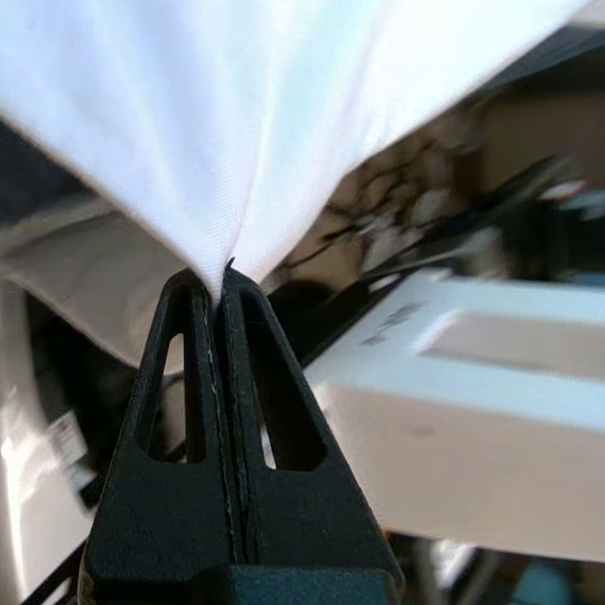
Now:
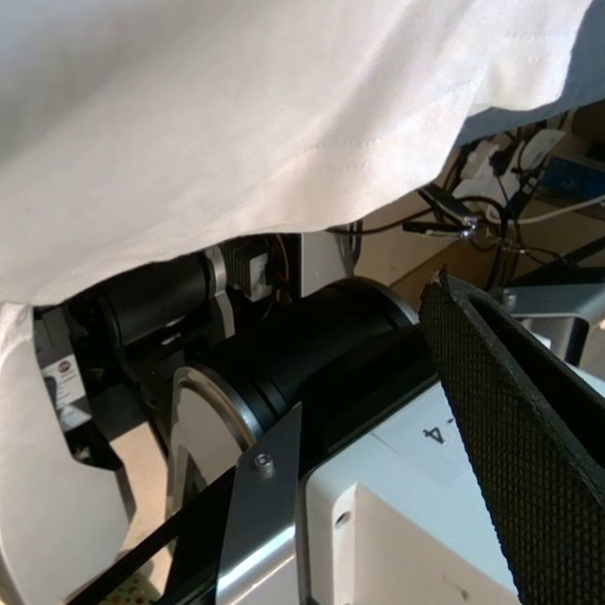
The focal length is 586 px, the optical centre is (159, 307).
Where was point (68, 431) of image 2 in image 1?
[79, 490]
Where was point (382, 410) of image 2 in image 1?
[333, 337]
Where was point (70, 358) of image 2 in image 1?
[68, 415]
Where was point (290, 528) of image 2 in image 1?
hidden
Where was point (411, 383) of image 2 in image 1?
[350, 317]
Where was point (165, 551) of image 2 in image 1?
hidden
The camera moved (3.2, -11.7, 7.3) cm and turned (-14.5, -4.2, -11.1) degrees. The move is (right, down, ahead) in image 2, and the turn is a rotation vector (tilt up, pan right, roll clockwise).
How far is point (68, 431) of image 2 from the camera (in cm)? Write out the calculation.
Match in image 1: (79, 490)
Lens distortion: small
With the camera's turn undone = (79, 490) rotated by (14.5, 4.2, 11.1) degrees = (107, 322)
Shift in y = 322 − 431 = -109 px
Pixels from centre = 322 − 307 = 15 px
Depth = (focal length × move down − pixels from centre × move ahead) / shift = (586 × (-11.7) − 15 × 7.3) / (-109) = (-6856.2 − 109.5) / (-109) = -6965.7 / (-109) = 63.9 cm
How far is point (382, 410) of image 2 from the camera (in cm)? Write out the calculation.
Match in image 1: (333, 337)
Lens distortion: small
With the camera's turn undone = (333, 337) rotated by (14.5, 4.2, 11.1) degrees = (388, 226)
Shift in y = 226 − 410 = -184 px
Pixels from centre = 226 − 307 = -81 px
Depth = (focal length × move down − pixels from centre × move ahead) / shift = (586 × (-11.7) − (-81) × 7.3) / (-184) = (-6856.2 − (-591.3)) / (-184) = -6264.9 / (-184) = 34.0 cm
